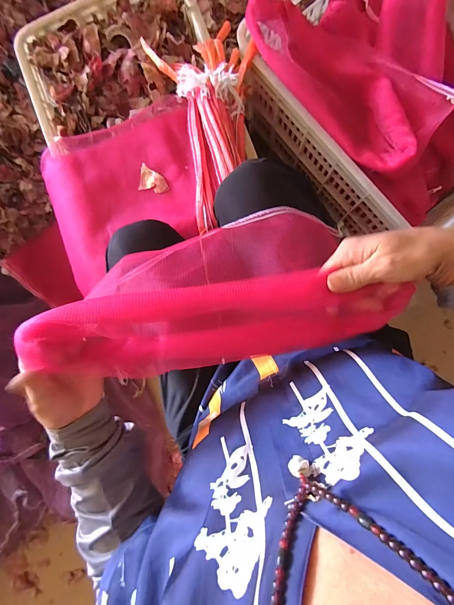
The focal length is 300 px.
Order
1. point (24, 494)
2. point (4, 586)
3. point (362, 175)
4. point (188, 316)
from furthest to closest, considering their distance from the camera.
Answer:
point (4, 586) > point (24, 494) > point (362, 175) > point (188, 316)

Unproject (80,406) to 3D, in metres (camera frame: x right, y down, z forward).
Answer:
(-0.161, 0.114, 0.329)

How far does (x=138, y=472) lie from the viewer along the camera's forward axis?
1.262 ft

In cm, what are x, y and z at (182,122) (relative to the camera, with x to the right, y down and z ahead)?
(-8.0, -32.5, 54.4)

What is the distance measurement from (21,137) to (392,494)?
0.952 meters

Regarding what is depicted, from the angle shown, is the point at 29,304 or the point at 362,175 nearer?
the point at 362,175

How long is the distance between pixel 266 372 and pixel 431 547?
0.256m

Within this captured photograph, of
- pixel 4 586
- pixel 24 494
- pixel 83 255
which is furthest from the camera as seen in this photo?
pixel 4 586

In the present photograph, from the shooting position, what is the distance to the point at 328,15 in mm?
536

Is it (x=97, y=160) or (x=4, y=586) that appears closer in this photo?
(x=97, y=160)

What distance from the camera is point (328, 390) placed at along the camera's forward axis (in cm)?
27.3

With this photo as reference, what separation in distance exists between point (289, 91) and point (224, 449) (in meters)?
0.581

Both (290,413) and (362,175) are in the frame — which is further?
(362,175)

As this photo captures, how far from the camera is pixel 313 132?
0.550 meters

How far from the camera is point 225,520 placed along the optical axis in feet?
0.721

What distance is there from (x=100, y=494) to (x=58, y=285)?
1.952ft

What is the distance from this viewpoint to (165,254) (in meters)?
0.357

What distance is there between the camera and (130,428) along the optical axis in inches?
16.02

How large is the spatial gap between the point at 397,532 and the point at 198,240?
0.318 m

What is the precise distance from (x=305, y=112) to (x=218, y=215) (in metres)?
0.288

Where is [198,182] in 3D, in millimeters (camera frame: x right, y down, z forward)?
(-50, -210, 528)

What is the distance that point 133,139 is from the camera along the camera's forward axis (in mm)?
558

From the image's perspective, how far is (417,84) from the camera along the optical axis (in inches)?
19.26
